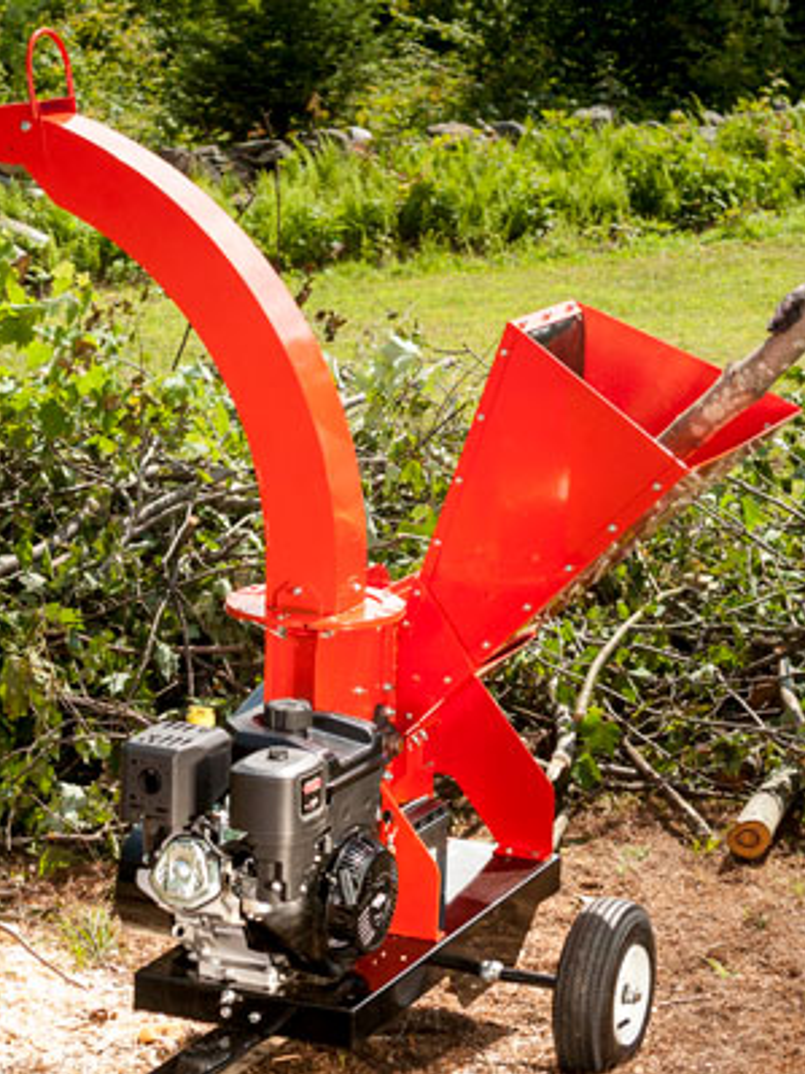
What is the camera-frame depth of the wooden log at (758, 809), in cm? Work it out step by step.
Edges: (785, 766), (737, 862)
Real size across the line of sight ≈ 32.8 cm
Apparent size = √((785 - 737)² + (862 - 766)²) = 107 px
Focal length ≈ 1870 px
Distance = focal length × real size / apparent size = 1870 × 32.8 / 107 = 573.2 cm
